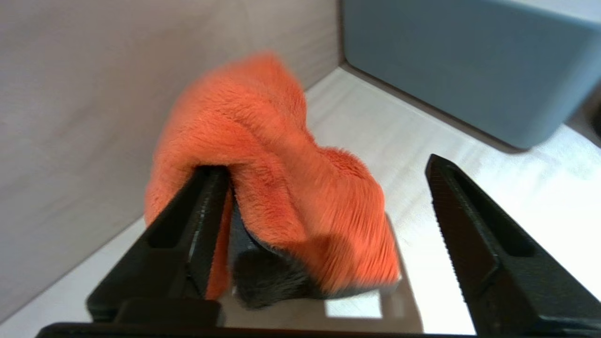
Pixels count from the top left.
Please report the distance between the lens and the tissue box @ x=469, y=60.
0.174 meters
If I'm looking through this camera, how far away is pixel x=417, y=304?
0.154 meters
Estimate, in the real 3D scene, the distance from the tissue box @ x=469, y=60 to pixel x=512, y=138.
0.058 meters
Given pixel x=416, y=158 and pixel x=376, y=307, return the one closer to the camera.
pixel x=376, y=307
what is distance of pixel x=431, y=287 to the camera
0.157 meters
Say the depth of pixel x=527, y=51.
0.150 meters
